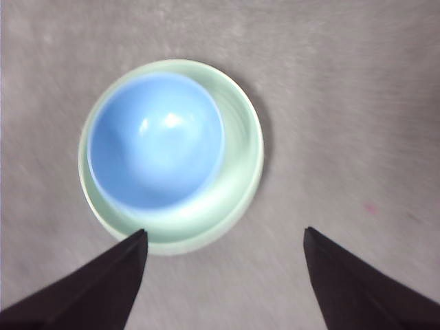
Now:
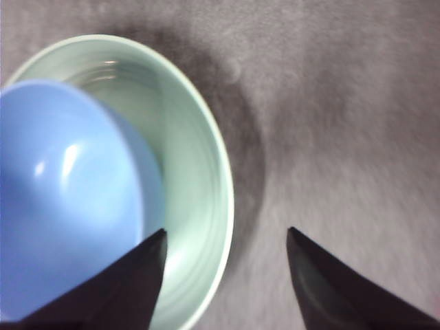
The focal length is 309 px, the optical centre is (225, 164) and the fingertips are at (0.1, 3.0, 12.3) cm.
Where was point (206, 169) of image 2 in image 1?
[239, 136]
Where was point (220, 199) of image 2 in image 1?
[248, 155]
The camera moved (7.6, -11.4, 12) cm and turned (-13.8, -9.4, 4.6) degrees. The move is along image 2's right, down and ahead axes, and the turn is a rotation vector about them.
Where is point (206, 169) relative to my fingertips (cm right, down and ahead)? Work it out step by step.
Match in image 1: (239, 136)
Lens distortion: small
With the camera's turn undone = (239, 136) rotated by (13.8, 9.4, -4.6) degrees = (287, 53)
Disparity in y = 53 - 169 = -116 px
Pixels from centre = 53 - 164 = -111 px
Depth = (focal length · move down - pixels from centre · move ahead) / disparity = (309 · (-11.4) - (-111) · 12) / (-116) = (-3522.6 - (-1332)) / (-116) = -2190.6 / (-116) = 18.9 cm
Right of the camera = (x - centre x) · depth / focal length = (206 - 225) · 18.9 / 309 = -1.2 cm
Down from the camera = (y - centre y) · depth / focal length = (169 - 164) · 18.9 / 309 = 0.3 cm
Offset = (right, down, depth) - fingertips = (-1.2, 0.3, 18.9) - (0.1, 3.0, 12.3) = (-1.3, -2.7, 6.6) cm
If I closed now, would that point be between the fingertips? no
